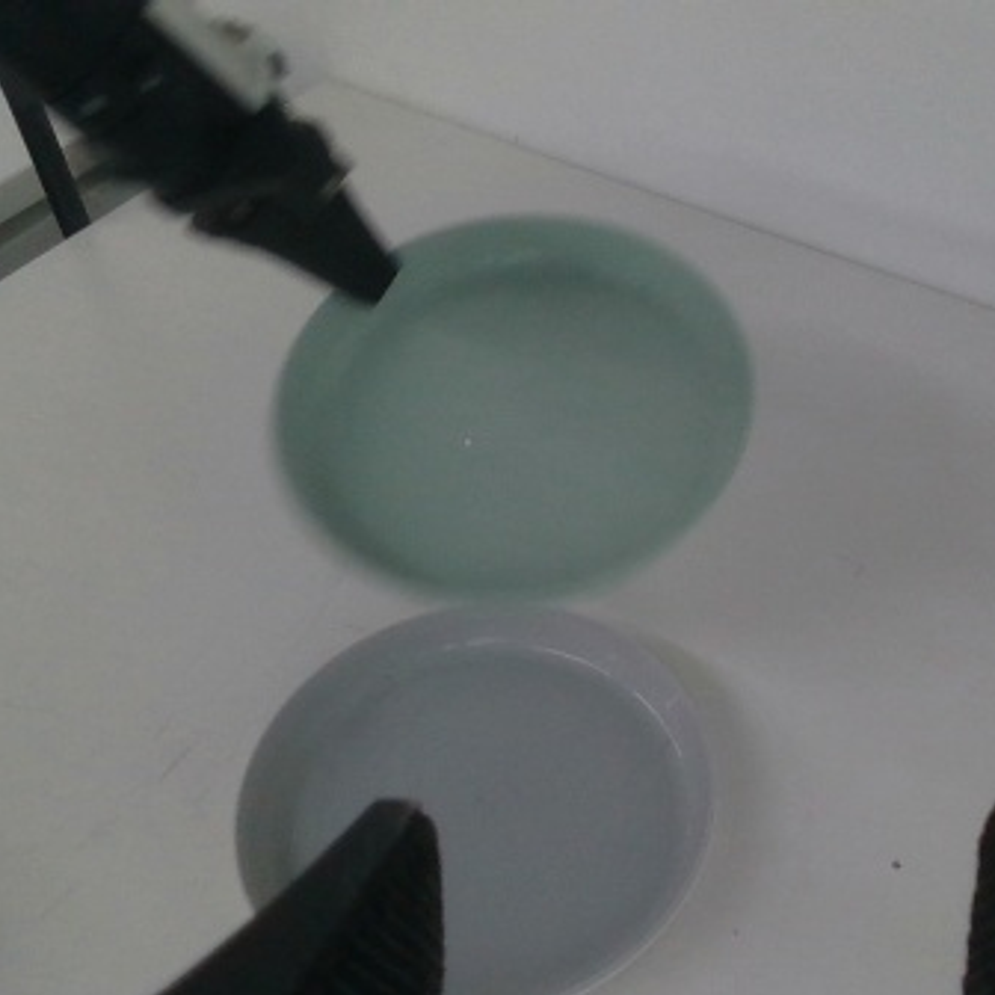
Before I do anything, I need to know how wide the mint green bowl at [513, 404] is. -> Looks like 18.1 cm.
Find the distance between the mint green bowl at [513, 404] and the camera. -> It's roughly 53.6 cm from the lens.
